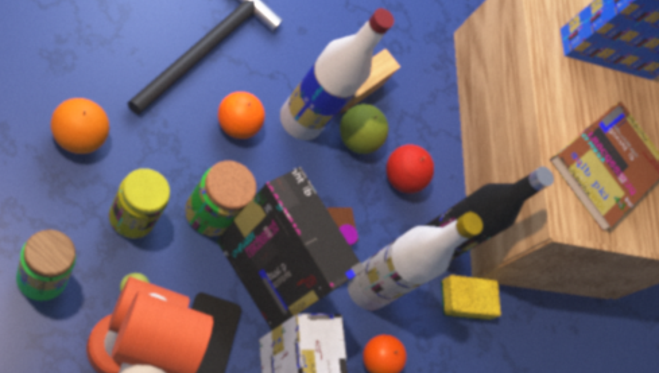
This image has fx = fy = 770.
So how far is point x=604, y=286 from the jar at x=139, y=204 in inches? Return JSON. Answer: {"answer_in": 32.7}
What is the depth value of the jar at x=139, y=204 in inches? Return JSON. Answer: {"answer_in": 39.8}
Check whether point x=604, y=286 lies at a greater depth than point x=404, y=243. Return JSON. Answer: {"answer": true}
